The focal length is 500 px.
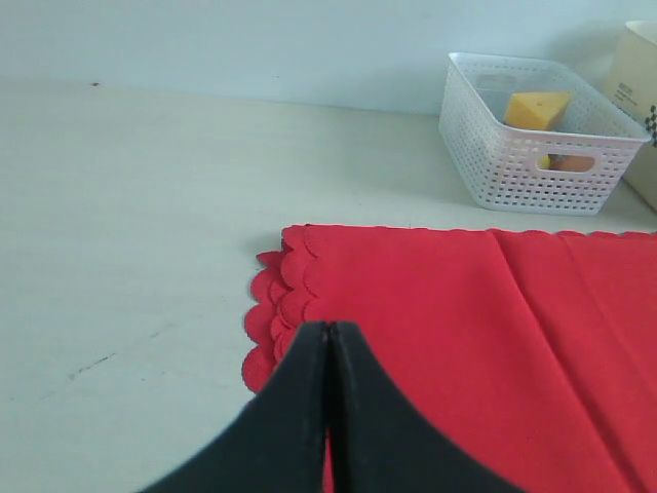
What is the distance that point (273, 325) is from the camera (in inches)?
13.53

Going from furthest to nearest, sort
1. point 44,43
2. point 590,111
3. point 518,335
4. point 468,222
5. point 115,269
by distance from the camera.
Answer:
point 44,43 → point 590,111 → point 468,222 → point 115,269 → point 518,335

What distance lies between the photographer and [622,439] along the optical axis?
29.5 centimetres

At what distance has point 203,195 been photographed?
47.0cm

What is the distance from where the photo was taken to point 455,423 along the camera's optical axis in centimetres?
29.6

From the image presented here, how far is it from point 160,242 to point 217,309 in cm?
8.9

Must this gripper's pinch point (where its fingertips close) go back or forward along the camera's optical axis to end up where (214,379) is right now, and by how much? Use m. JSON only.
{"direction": "forward", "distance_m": 0.191}

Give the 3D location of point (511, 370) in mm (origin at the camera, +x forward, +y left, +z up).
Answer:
(330, -120, -95)

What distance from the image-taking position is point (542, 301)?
0.383m

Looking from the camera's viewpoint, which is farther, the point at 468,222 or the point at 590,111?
the point at 590,111

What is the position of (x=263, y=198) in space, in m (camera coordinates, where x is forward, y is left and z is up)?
(0.475, 0.060, 0.024)

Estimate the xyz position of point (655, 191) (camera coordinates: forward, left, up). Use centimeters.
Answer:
(52.5, -33.8, 3.3)

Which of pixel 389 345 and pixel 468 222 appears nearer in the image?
pixel 389 345

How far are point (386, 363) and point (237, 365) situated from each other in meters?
0.095

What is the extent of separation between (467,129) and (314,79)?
0.218 metres

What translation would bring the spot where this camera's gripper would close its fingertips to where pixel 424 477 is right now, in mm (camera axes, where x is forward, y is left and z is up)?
(-59, -10, 2)

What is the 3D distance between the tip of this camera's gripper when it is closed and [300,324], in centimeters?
22.8

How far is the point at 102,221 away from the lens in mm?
424

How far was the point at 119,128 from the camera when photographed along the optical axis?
0.556 meters

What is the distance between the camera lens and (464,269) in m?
0.406

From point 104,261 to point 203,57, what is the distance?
336 mm

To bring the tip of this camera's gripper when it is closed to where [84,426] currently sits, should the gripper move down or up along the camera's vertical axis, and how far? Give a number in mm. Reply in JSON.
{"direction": "down", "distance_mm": 79}

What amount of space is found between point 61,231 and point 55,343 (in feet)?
0.391

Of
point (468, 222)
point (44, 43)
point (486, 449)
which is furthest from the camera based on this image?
point (44, 43)

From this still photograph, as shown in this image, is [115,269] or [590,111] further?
[590,111]

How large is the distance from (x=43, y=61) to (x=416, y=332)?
564 mm

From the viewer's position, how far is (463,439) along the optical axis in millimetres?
289
